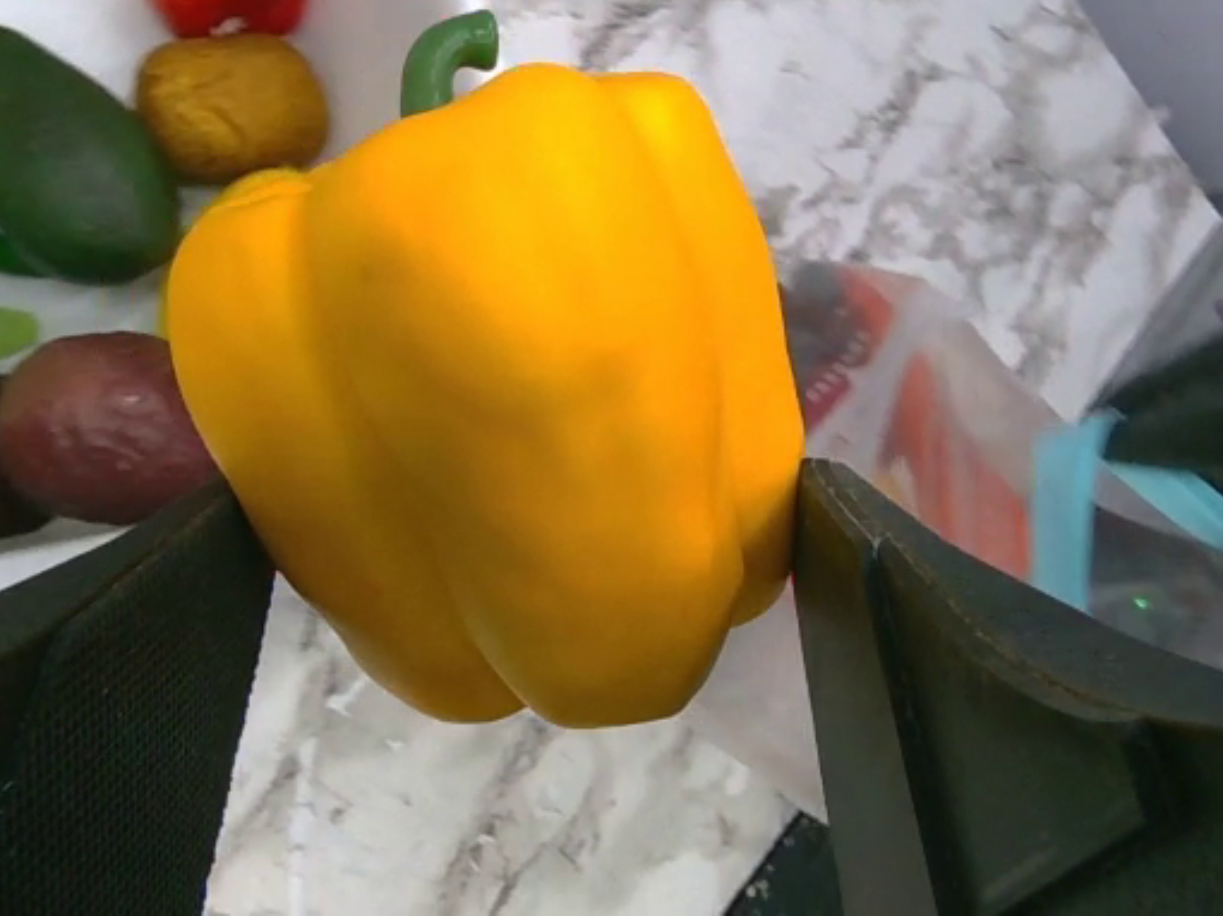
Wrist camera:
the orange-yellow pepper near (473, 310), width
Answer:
About 2.9 inches
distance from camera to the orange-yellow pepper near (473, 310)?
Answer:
About 4.1 inches
